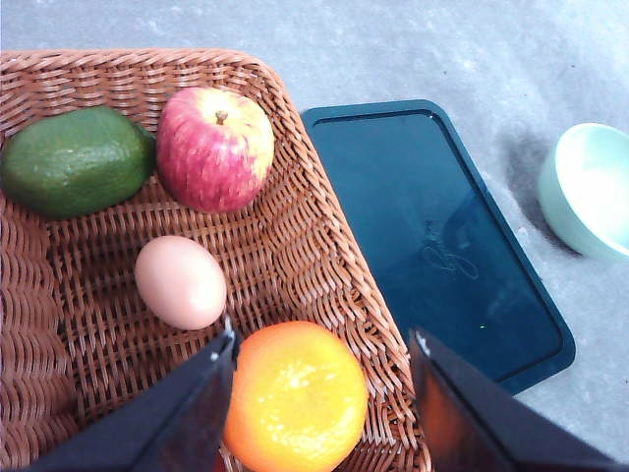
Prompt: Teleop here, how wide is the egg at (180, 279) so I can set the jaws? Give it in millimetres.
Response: 57 mm

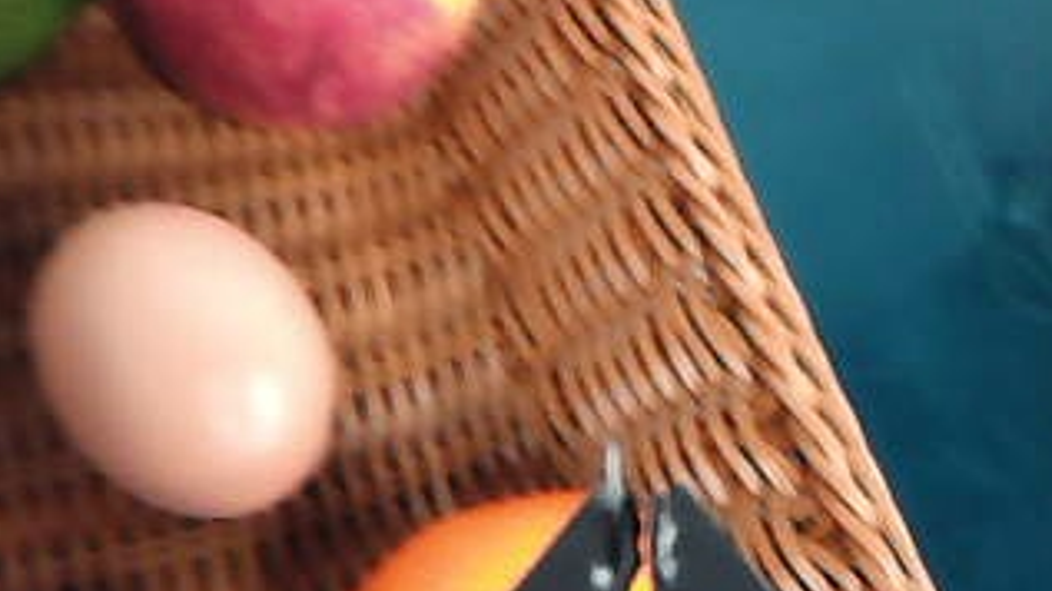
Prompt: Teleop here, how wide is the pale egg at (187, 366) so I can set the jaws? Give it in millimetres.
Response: 58 mm

